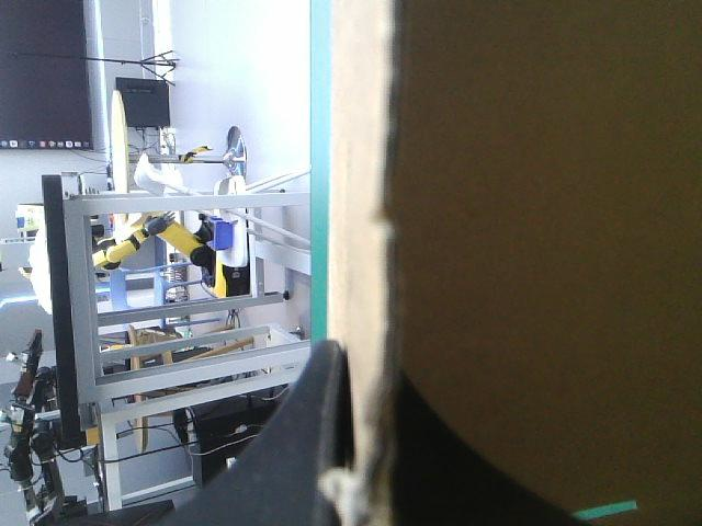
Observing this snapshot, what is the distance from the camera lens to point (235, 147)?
3.600 metres

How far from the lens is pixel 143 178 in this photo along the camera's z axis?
300.4 centimetres

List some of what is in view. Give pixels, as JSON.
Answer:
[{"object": "board", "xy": [527, 219]}]

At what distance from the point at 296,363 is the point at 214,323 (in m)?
1.985

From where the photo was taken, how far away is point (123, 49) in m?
4.974

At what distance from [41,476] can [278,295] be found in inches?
55.75

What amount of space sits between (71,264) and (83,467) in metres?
0.913

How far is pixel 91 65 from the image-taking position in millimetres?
4899

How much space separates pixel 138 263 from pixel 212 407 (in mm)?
2852

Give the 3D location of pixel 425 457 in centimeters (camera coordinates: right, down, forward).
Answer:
(1.0, 3.0, 7.3)

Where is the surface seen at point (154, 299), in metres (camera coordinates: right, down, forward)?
(-1.557, 0.514, 4.399)

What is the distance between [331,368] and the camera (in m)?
0.100

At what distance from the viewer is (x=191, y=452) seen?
216.8cm

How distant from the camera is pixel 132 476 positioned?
2389 millimetres

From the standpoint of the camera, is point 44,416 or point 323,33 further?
point 44,416

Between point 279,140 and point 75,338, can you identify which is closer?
point 75,338

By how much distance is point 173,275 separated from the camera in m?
4.446

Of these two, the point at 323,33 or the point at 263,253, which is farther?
the point at 263,253
